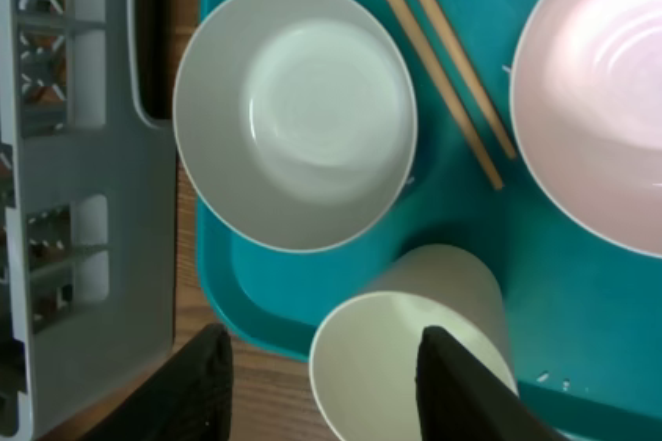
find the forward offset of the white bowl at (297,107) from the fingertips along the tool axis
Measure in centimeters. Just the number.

19.0

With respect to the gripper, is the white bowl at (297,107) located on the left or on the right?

left

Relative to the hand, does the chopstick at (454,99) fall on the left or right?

right

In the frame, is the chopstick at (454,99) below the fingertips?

no

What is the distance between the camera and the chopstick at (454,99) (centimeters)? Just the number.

24.0

